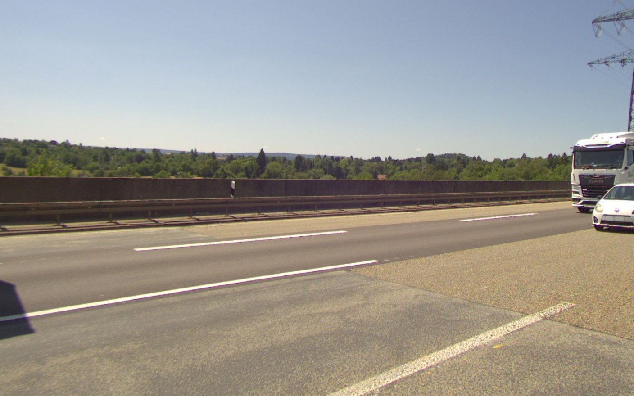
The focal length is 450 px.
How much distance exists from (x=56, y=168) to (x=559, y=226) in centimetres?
2078

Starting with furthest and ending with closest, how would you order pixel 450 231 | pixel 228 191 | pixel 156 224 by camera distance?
pixel 228 191
pixel 156 224
pixel 450 231

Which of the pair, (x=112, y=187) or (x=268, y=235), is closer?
(x=268, y=235)

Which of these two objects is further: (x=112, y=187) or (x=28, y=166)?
(x=28, y=166)

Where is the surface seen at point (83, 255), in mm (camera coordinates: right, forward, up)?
(-4362, 8749, -1026)

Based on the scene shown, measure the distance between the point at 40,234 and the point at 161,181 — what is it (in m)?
4.36

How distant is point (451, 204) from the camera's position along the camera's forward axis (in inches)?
941

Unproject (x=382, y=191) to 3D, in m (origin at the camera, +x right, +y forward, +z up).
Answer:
(3.31, 22.27, 0.33)

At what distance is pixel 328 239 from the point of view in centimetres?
1100

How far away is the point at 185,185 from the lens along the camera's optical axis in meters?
16.2

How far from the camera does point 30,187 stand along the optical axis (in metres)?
13.4

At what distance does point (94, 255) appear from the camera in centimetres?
871

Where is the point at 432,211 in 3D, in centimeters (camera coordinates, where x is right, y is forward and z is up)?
(543, 2076, -59)

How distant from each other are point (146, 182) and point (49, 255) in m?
6.71

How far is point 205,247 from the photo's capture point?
9.84 metres

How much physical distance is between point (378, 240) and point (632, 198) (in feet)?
28.0

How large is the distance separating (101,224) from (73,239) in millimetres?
2433

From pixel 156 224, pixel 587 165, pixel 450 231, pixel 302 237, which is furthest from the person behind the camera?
pixel 587 165

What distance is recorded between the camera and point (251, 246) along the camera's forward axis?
991cm

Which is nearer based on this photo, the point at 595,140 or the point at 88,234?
the point at 88,234

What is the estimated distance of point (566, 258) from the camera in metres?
8.51

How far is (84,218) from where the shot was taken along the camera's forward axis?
46.8 feet

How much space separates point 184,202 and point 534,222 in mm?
11980
